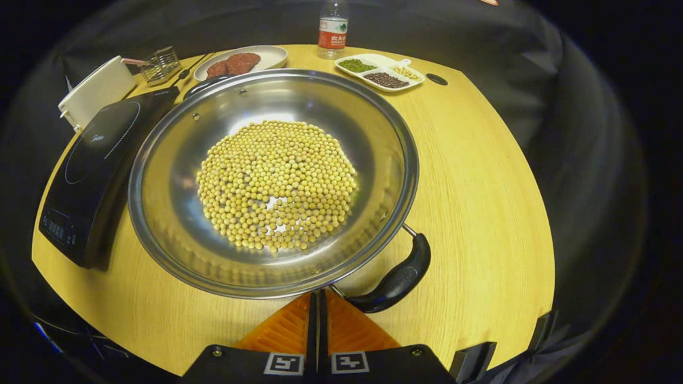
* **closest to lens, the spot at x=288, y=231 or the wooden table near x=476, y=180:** The spot at x=288, y=231.
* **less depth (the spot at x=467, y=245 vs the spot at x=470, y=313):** The spot at x=470, y=313.
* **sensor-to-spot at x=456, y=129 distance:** 31 cm.
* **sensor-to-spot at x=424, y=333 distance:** 15 cm.
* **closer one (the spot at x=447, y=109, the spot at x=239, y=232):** The spot at x=239, y=232.
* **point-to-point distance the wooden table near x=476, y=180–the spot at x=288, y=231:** 25 cm.
